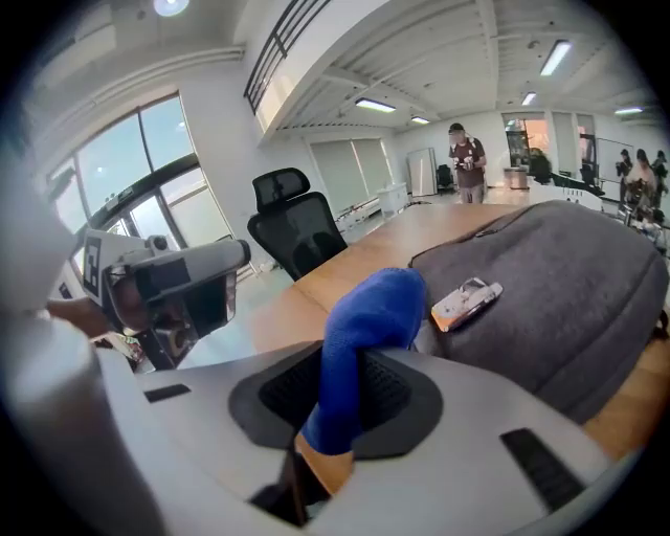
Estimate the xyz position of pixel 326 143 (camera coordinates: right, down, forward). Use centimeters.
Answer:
(-28.5, -319.8, 364.7)

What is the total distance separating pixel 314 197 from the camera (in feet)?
3.130

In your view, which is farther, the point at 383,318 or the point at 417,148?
the point at 417,148

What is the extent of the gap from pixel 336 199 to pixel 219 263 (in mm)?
4433

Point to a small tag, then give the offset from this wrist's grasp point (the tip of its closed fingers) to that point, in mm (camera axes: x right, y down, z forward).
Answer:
[467,299], offset (154, -11, 39)

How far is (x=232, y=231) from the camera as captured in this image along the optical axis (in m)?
2.791

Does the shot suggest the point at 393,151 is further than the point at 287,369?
Yes

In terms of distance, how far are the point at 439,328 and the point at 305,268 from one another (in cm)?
77.4

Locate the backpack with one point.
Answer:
[565,282]

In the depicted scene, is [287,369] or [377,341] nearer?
[287,369]

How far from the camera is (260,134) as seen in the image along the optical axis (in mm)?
2572

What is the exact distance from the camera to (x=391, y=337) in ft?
0.310

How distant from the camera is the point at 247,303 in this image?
2315 mm

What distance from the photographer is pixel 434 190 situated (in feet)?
15.728

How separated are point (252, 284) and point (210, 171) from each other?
2353 mm

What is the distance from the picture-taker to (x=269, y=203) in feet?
2.514

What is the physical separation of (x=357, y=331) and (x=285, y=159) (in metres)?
4.042

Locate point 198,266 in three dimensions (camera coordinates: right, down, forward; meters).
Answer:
(-0.101, 0.002, 0.093)

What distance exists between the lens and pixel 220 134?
214.6 centimetres
